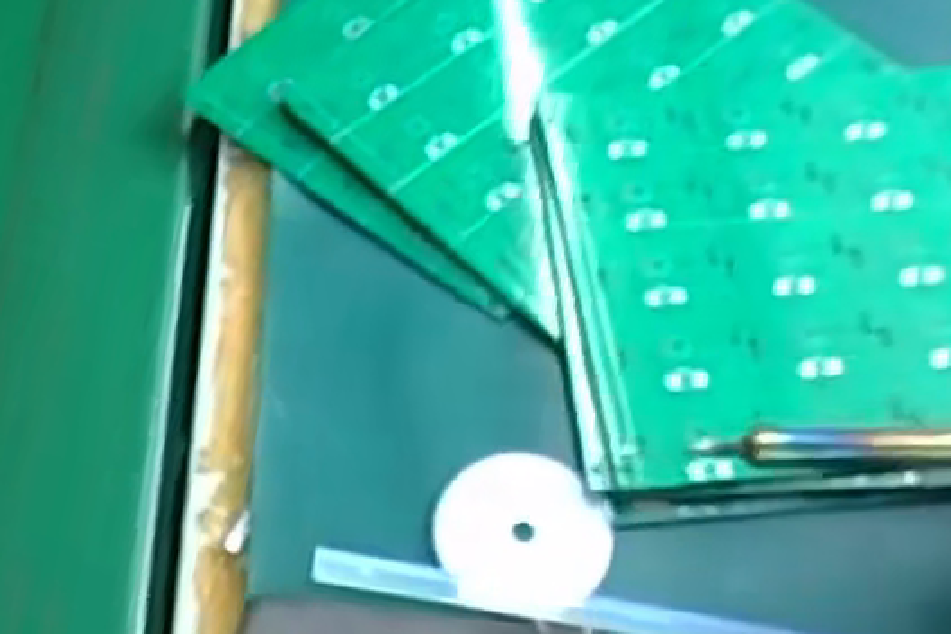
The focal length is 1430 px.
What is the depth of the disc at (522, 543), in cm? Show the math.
Endpoints: (431, 534), (614, 534)
Real size ~ 4.4 cm
Size in pixels = 614 - 431 = 183 px
Depth = focal length * real size / size in pixels = 1430 * 4.4 / 183 = 34.4 cm
